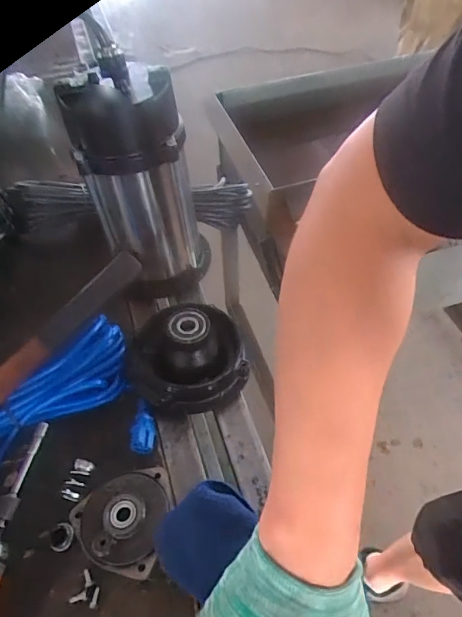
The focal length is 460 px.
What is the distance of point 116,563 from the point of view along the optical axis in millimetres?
410

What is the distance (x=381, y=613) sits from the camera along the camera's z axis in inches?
40.57

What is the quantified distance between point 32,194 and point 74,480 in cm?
41.9

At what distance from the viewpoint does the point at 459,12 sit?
2018mm

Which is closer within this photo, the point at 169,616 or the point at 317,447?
the point at 317,447

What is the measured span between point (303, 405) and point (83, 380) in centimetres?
30.0

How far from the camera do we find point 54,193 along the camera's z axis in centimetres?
67.0

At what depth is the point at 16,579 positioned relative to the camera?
42.0 centimetres

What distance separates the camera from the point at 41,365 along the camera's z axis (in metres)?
0.52

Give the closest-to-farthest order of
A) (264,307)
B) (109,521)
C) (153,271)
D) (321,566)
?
(321,566) < (109,521) < (153,271) < (264,307)

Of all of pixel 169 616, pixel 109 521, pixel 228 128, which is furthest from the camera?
pixel 228 128

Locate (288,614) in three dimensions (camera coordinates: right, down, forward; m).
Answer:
(0.038, 0.202, 0.302)

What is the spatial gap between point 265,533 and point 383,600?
96.0 cm

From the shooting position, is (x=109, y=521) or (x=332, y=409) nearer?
(x=332, y=409)

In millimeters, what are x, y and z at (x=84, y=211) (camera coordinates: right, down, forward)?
(-215, -142, 679)

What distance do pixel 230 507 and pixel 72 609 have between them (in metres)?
0.17

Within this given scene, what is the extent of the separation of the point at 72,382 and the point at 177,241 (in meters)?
0.21

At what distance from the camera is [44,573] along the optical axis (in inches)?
16.50

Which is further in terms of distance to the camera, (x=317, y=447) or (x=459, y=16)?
(x=459, y=16)

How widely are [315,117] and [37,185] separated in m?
0.73

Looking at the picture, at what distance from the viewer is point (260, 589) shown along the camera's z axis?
12.19 inches

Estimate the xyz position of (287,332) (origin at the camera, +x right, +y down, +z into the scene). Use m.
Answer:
(0.036, 0.016, 0.297)

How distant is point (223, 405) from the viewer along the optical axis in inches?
20.39
